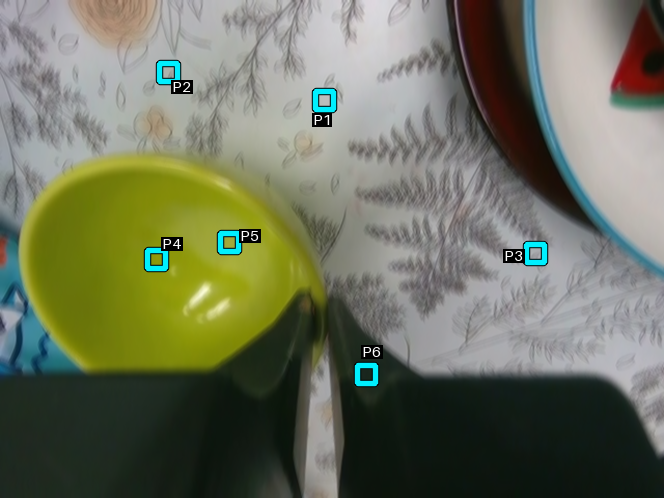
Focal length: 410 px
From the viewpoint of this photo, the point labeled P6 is 3.0 inches away.
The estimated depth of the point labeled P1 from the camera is 6.2 inches.
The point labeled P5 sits 6.8 inches from the camera.
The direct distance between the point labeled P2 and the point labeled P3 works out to 6.7 inches.
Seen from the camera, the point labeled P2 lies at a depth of 6.5 inches.
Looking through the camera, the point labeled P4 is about 6.7 inches away.
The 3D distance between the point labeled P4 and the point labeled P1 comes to 3.7 inches.
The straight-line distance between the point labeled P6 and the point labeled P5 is 4.3 inches.
